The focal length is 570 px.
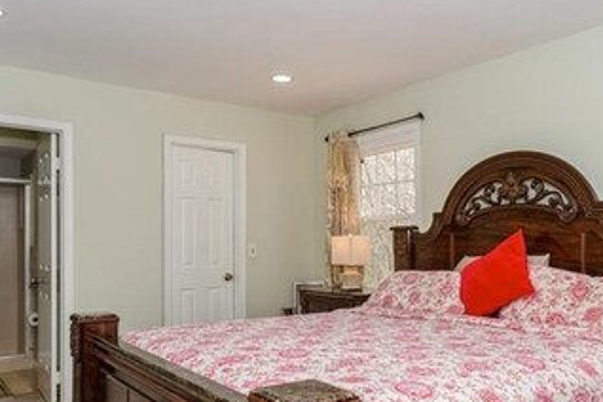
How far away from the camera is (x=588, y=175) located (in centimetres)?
321

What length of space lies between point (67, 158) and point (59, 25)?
1188 mm

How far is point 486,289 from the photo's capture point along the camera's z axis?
3047 millimetres

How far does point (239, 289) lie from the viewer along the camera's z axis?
16.6ft

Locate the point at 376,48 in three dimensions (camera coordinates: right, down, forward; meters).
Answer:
(0.49, -0.95, 3.69)

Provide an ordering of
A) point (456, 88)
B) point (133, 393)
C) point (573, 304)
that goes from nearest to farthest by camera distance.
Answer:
point (133, 393) < point (573, 304) < point (456, 88)

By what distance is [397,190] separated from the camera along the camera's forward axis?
4646 mm

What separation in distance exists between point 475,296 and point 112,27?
254 cm

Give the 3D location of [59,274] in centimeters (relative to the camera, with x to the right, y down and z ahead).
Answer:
(-175, 55, 436)

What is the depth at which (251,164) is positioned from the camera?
17.1 ft

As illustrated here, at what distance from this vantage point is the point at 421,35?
3.45 metres

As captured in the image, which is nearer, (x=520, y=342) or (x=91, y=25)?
(x=520, y=342)

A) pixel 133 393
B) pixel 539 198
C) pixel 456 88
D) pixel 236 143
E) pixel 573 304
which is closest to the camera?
pixel 133 393

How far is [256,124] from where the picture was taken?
17.3 feet

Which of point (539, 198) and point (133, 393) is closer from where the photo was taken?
point (133, 393)

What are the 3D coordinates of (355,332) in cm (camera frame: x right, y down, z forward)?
(27, 65, 276)

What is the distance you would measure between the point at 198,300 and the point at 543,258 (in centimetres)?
287

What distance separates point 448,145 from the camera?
4.14m

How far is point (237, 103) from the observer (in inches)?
202

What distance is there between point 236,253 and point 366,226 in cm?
118

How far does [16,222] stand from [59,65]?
303 centimetres

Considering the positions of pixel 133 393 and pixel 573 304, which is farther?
pixel 573 304

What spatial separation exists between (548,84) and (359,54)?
1.20 m
